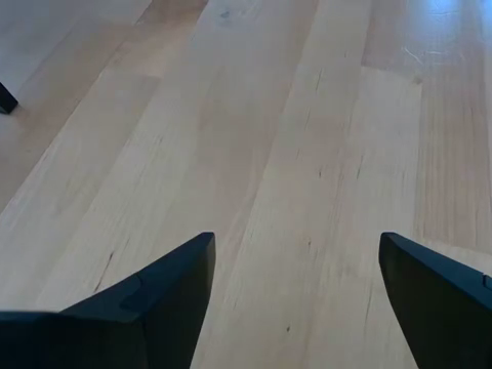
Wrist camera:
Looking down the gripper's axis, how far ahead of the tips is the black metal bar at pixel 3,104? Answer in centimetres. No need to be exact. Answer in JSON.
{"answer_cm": 13}

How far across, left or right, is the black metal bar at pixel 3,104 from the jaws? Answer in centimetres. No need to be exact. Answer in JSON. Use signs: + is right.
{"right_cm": -18}

